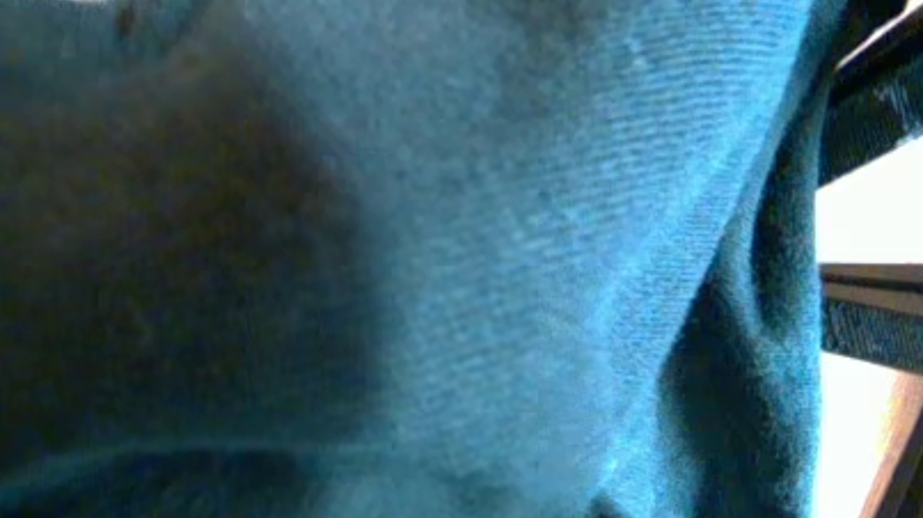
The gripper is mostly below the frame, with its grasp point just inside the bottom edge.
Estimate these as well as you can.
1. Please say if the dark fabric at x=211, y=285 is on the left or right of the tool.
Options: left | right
left
